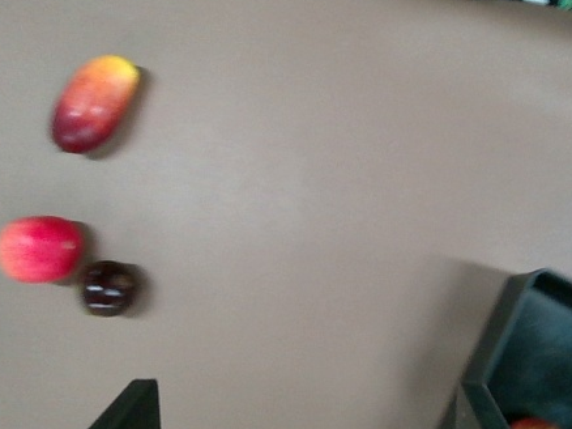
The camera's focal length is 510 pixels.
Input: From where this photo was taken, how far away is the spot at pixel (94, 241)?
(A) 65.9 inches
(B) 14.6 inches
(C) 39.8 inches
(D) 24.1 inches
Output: D
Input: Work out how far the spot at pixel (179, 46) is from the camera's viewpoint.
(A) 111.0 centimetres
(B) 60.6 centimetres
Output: B
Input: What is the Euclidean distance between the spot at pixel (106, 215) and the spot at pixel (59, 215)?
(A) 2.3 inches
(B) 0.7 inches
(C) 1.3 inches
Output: A
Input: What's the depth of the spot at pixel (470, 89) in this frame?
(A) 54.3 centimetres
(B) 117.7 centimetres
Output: A
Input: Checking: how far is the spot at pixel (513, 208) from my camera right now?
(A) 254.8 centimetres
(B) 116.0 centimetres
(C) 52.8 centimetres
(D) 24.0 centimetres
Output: C
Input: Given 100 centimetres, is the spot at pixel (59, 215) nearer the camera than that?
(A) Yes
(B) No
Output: A
